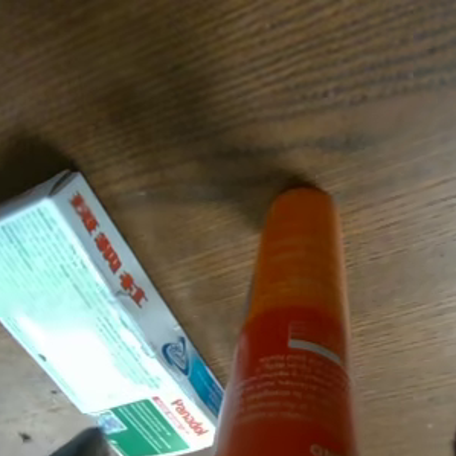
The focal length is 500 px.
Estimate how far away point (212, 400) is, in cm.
20.9
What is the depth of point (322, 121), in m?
0.163
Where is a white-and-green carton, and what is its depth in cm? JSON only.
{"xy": [41, 258], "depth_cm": 16.5}
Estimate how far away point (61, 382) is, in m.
0.195
